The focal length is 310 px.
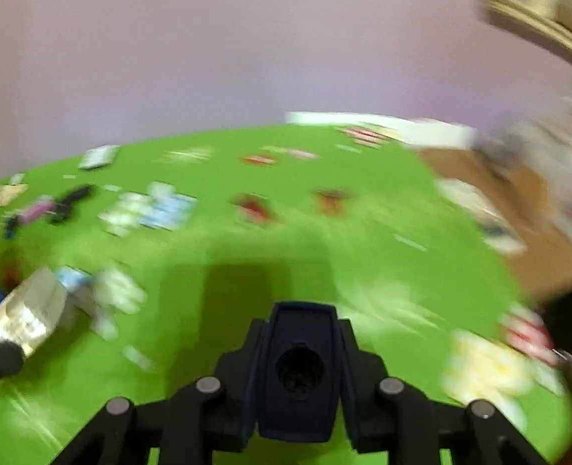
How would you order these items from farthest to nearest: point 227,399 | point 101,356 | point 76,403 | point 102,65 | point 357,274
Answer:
point 102,65, point 357,274, point 101,356, point 76,403, point 227,399

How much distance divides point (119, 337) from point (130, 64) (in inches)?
13.17

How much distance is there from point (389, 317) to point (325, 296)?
0.152 ft

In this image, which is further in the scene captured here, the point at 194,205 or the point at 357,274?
the point at 194,205

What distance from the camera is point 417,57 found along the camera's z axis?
36.0 centimetres

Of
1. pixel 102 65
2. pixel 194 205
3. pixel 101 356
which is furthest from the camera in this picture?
pixel 102 65

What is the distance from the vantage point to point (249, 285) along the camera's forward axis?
0.705 feet

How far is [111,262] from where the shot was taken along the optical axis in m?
0.231

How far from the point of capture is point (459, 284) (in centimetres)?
20.8

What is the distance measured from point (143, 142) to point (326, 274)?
326 millimetres

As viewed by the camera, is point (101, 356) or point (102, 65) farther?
point (102, 65)

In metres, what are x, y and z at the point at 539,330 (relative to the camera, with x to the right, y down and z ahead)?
(0.189, 0.071, 0.163)

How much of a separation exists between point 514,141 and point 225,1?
0.457 meters

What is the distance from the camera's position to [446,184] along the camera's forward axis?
1.155 feet

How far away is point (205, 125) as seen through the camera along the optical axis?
1.312 feet

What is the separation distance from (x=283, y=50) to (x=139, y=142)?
23.3 centimetres

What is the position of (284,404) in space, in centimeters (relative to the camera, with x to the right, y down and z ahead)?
(-0.1, 5.5, 8.7)

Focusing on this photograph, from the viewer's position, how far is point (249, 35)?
12.79 inches

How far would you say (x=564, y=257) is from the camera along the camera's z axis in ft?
0.927

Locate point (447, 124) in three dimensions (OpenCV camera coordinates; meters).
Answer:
(0.267, -0.185, 0.441)

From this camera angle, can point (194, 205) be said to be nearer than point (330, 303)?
No

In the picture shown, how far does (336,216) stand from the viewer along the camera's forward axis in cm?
26.6

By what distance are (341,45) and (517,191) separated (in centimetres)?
32.1
